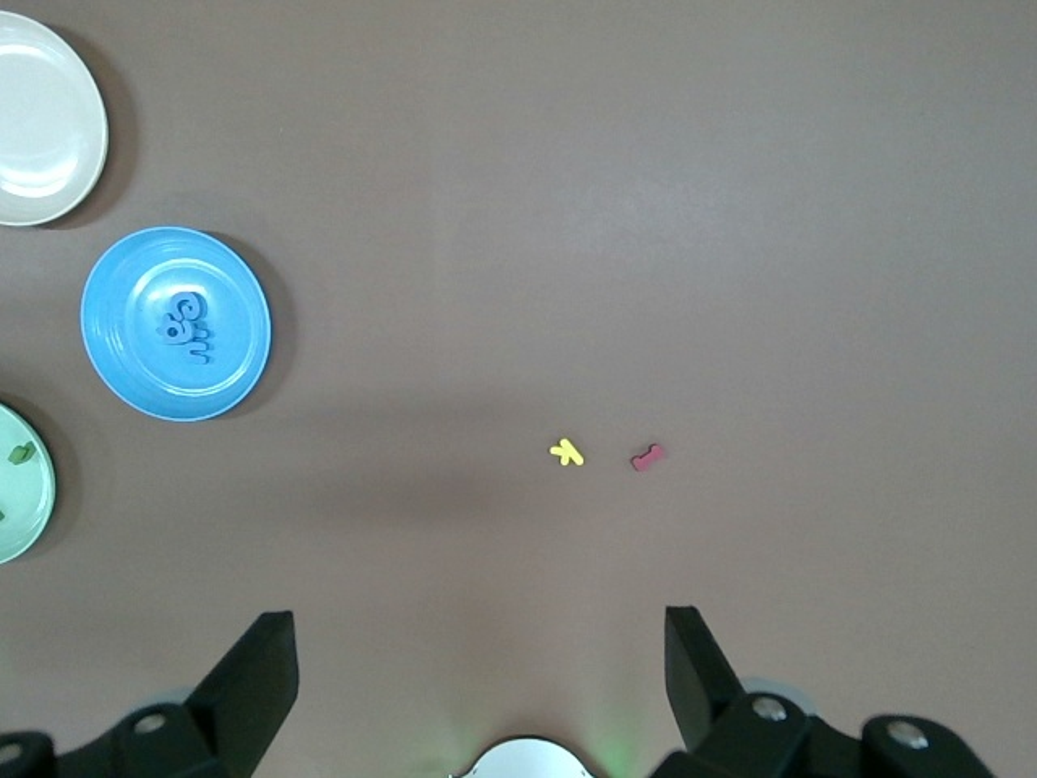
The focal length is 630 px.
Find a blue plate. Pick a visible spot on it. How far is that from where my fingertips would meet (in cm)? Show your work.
Where the fingertips would meet: pixel (480, 619), depth ≈ 16.4 cm
Blue plate: pixel (174, 316), depth ≈ 64.8 cm
Forward = object depth - fingertip depth = 64.8 - 16.4 = 48.4 cm
Right of the fingertips ≈ -35.1 cm
Down from the fingertips ≈ -13.7 cm
Straight-line distance = √(forward² + right² + down²) = √(48.4² + (-35.1)² + (-13.7)²) = 61.3 cm
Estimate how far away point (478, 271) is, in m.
0.639
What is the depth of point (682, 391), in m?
0.650
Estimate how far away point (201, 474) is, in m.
0.689
